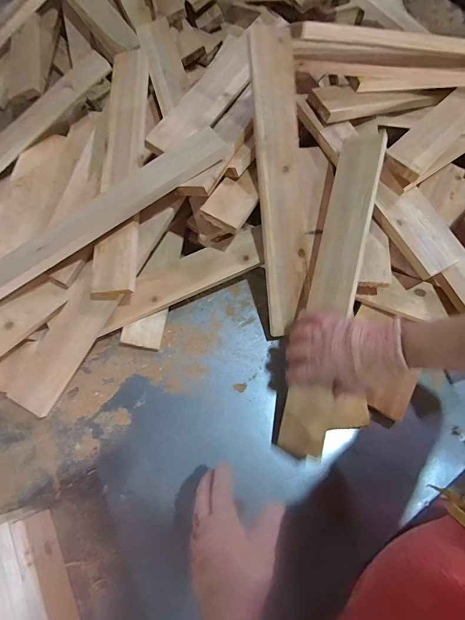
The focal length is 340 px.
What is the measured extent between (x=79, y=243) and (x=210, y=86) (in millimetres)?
396

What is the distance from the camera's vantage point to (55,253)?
566 mm

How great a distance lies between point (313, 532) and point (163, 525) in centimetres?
22.6

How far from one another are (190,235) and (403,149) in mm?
396

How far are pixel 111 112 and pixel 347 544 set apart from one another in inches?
33.40

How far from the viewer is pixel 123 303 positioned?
0.607 m

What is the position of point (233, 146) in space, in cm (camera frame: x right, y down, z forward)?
(0.2, -27.8, 58.5)

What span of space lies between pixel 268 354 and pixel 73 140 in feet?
1.958

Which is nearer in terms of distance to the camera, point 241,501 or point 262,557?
point 262,557

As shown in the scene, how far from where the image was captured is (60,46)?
0.909m

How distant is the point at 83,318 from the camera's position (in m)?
0.573

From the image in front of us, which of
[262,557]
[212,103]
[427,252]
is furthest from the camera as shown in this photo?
[212,103]

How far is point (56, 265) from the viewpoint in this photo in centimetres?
57.3

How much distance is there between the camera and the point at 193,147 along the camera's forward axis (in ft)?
1.817

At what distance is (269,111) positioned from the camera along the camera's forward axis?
21.90 inches

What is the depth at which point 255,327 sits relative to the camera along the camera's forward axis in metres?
0.646

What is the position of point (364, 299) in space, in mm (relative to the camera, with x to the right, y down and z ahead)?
(231, -18, 603)

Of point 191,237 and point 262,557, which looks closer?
point 262,557

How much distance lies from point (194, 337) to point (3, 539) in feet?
1.294

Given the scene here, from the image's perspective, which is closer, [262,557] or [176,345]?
[262,557]

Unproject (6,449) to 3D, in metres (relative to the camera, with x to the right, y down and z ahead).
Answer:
(-0.376, 0.231, 0.571)

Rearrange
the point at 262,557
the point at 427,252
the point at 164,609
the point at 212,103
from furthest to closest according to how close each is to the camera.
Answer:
the point at 212,103 > the point at 427,252 > the point at 164,609 > the point at 262,557

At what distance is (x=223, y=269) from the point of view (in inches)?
24.60
